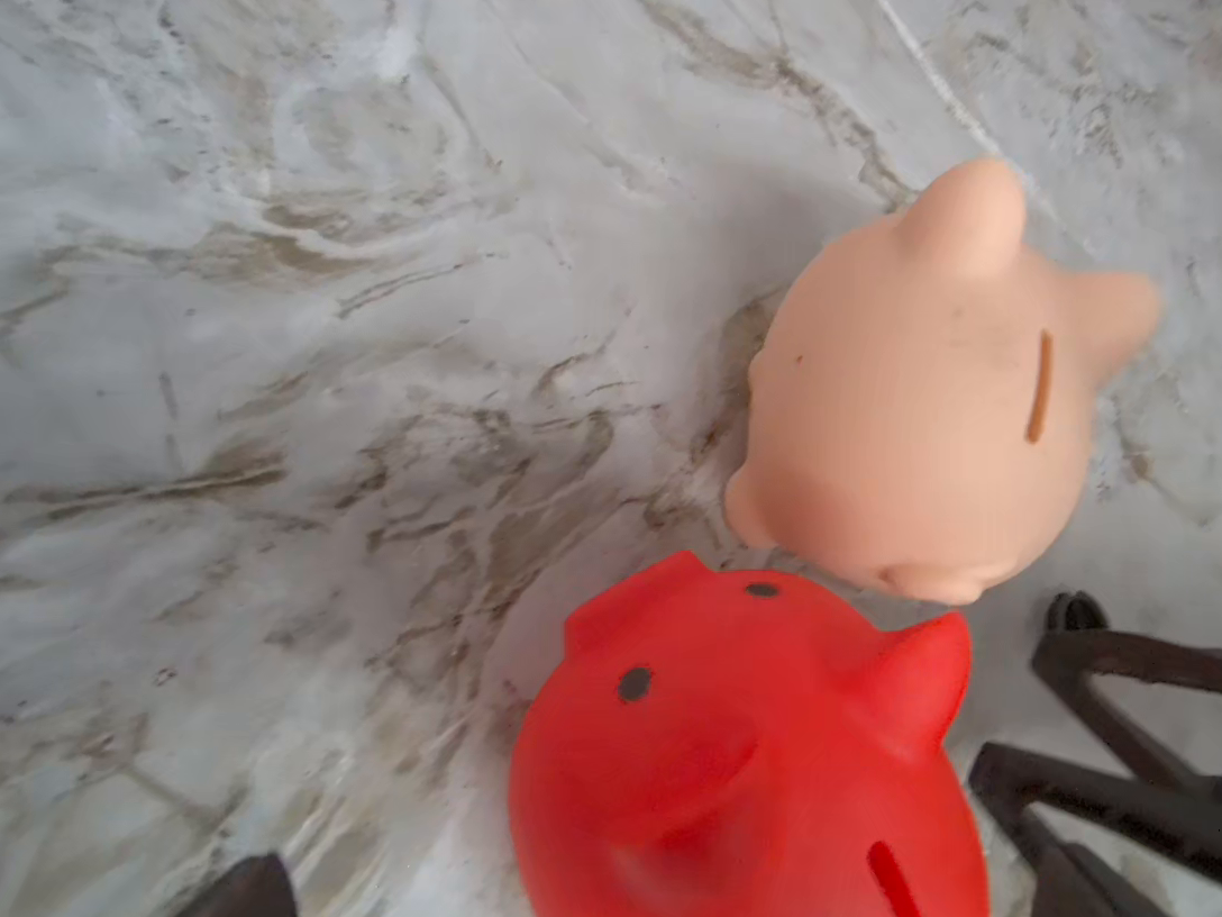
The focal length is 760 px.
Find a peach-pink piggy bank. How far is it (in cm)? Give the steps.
Location: (939, 356)
Edge pixels: (779, 309), (1090, 450)
Apparent span = sqrt((1090 - 779)**2 + (450 - 309)**2) = 341 px
Physical span ~ 9.6 cm
Distance = focal length * physical span / apparent span = 760 * 9.6 / 341 = 21.4 cm
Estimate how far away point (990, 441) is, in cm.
19.5
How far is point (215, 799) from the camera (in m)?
0.18
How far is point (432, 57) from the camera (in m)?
0.26
